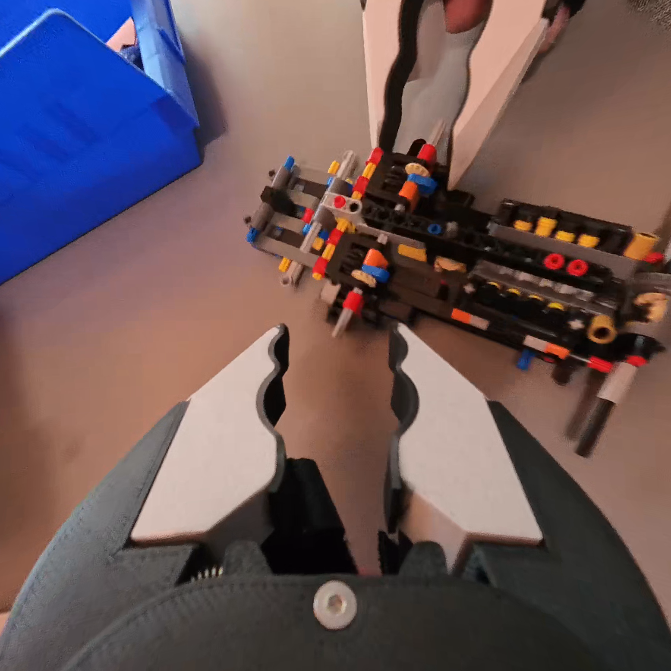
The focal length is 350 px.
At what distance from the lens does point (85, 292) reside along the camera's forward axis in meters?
0.267

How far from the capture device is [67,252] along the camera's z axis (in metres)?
0.287

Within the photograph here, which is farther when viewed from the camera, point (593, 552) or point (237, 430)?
point (237, 430)

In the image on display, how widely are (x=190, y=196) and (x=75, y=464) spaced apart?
0.199 metres

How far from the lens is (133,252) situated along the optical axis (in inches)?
10.33

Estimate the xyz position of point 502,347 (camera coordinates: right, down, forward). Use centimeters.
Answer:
(7.9, 0.7, 16.3)

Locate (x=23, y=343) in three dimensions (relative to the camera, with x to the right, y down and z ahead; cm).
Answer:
(-24.2, 0.8, 27.4)

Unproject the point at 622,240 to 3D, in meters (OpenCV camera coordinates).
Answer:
(0.108, -0.035, 0.132)

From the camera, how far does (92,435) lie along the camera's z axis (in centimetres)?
22.7

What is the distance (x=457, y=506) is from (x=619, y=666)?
28 mm

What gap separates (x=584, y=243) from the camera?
137 mm

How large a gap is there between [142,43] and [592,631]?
0.327 m

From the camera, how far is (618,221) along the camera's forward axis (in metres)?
0.163

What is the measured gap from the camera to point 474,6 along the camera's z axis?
0.619 ft

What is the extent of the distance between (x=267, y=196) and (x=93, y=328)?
16.3 centimetres

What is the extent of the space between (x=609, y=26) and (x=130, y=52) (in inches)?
10.76

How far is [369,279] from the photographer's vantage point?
0.164m

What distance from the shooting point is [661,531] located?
0.410ft
